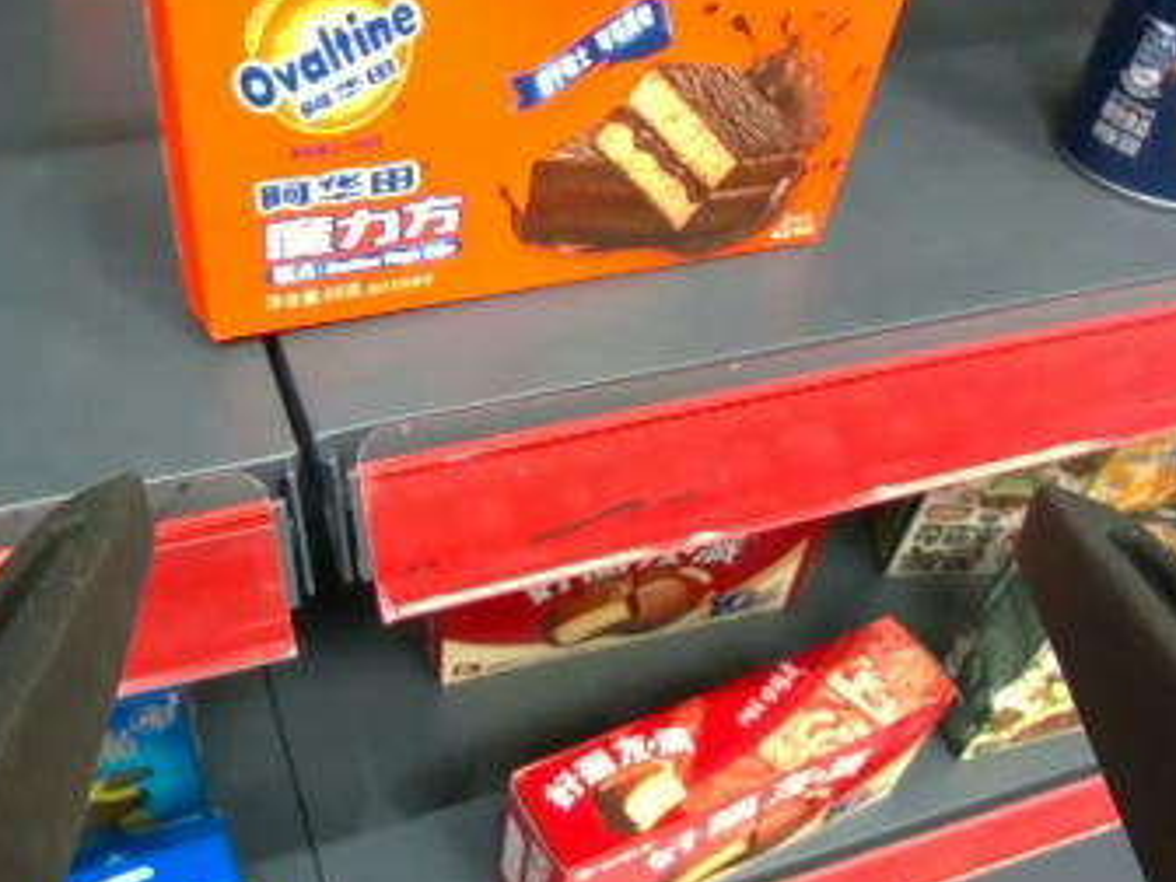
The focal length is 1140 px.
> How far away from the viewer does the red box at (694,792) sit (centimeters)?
53.6 cm.
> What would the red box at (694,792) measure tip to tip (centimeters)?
24.5 cm.
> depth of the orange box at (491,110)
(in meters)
0.252 m.
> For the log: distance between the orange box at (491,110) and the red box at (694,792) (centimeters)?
36.6 cm.
